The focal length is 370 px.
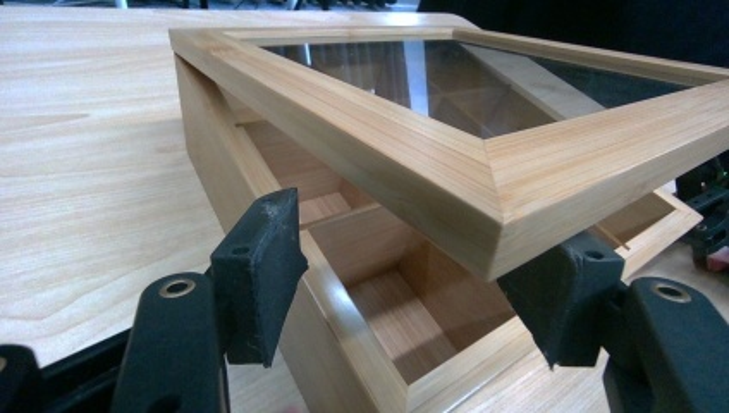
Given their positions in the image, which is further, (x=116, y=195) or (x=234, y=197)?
(x=116, y=195)

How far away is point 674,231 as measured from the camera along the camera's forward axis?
201mm

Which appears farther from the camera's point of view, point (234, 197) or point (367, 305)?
point (367, 305)

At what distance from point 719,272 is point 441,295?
0.268m

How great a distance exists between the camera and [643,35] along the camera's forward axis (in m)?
1.056

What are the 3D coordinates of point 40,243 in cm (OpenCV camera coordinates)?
(-17.0, 2.0, 19.4)

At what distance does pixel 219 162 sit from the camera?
0.620 feet

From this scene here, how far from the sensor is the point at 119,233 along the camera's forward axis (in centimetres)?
20.8

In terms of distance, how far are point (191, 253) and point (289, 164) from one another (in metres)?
0.074

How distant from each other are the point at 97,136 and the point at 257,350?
25.6 centimetres

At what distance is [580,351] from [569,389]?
6.26 inches

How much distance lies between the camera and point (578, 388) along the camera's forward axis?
201 mm

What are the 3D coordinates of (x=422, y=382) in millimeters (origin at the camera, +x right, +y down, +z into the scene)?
(18, 53, 111)

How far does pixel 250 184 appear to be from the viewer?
153 millimetres

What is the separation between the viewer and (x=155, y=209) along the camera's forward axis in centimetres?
22.4

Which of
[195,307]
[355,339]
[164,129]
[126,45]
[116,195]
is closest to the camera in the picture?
[195,307]

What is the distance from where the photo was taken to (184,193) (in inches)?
9.36
